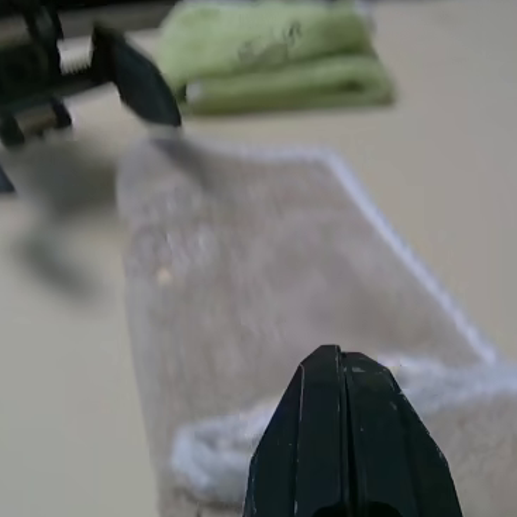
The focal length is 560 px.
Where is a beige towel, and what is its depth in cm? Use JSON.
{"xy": [264, 258], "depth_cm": 25.3}
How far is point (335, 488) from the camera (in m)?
0.08
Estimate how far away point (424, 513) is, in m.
0.07
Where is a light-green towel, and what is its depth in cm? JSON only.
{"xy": [269, 52], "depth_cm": 39.5}
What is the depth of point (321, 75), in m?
0.40
